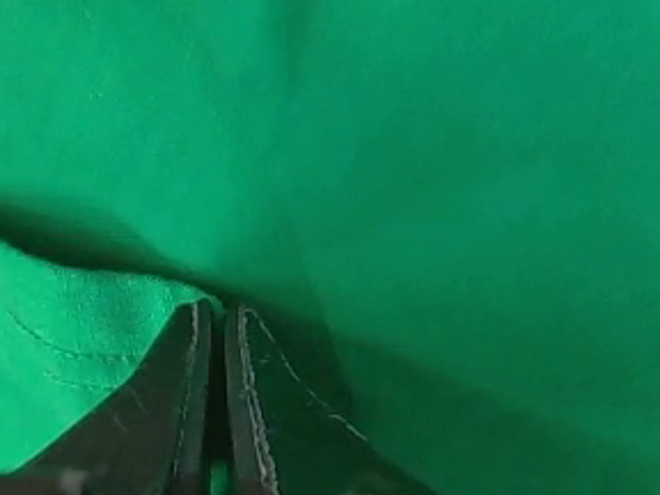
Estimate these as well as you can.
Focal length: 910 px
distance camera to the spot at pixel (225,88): 5.3 in
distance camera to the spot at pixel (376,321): 5.4 in
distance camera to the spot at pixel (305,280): 5.6 in
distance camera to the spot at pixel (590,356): 4.9 in
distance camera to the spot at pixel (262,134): 5.3 in
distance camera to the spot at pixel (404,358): 5.4 in
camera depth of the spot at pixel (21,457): 8.0 in
